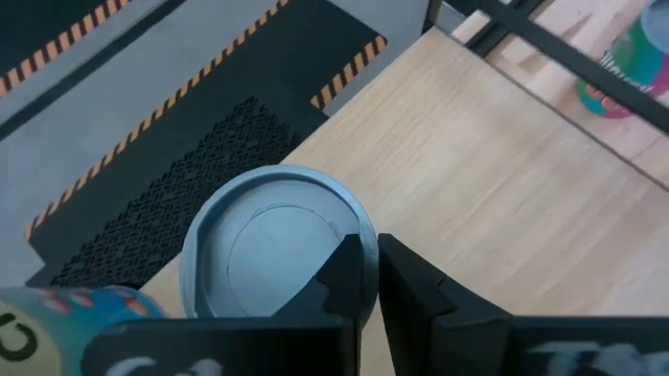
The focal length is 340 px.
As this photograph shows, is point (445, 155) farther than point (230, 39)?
No

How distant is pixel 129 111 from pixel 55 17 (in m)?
0.624

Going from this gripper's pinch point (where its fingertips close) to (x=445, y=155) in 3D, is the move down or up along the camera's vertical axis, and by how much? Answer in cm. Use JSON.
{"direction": "up", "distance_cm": 3.7}

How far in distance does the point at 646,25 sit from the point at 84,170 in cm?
150.4

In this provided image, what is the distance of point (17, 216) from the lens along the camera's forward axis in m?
1.191

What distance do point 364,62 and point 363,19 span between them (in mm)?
207

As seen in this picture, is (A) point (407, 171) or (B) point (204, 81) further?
(B) point (204, 81)

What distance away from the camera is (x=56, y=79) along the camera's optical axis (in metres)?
1.339

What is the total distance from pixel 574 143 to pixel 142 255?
0.691 m

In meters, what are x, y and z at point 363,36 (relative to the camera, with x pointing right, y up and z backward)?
(0.097, 0.599, -1.298)

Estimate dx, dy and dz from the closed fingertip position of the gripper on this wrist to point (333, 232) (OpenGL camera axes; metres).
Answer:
(-0.011, 0.006, -0.004)

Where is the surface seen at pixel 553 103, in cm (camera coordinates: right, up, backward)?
(20.9, 8.5, -32.6)

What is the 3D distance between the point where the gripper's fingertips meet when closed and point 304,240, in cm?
2.2

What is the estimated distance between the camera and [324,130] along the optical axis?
0.172 m

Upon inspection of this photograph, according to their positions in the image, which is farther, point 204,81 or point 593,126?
point 204,81

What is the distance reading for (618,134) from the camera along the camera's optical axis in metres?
0.313

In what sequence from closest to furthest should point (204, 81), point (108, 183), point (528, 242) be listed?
point (528, 242)
point (108, 183)
point (204, 81)

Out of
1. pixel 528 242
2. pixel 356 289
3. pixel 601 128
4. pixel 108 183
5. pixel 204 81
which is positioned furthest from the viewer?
pixel 204 81

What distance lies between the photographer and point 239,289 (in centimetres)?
11.4

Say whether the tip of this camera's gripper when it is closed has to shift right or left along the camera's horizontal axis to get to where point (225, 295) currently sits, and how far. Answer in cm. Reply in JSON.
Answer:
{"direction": "left", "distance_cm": 4.8}

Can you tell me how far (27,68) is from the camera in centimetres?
136.4

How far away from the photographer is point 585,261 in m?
0.145

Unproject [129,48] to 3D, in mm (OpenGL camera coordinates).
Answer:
(-846, 580, -1358)

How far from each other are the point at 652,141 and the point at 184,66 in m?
1.411

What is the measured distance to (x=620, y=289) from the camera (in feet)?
0.462

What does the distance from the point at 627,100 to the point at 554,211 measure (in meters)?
0.052

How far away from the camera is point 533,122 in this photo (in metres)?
0.165
